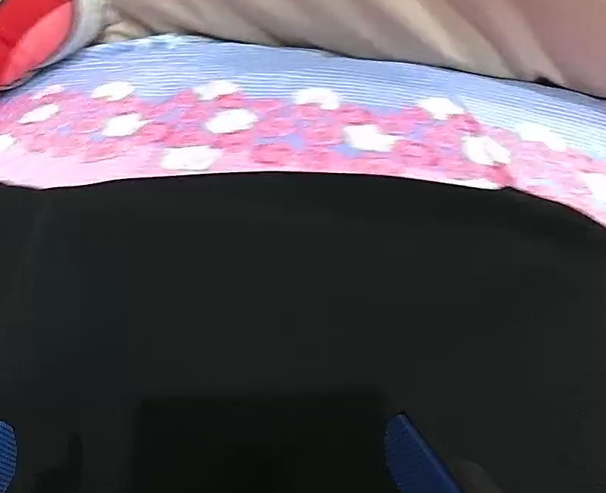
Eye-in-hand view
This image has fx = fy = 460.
camera range to pixel 162,291 ... 0.179 m
depth diff pixel 309,15 - pixel 106,162 ... 0.104 m
distance to pixel 131,58 minus distance to pixel 326,456 ... 0.302 m
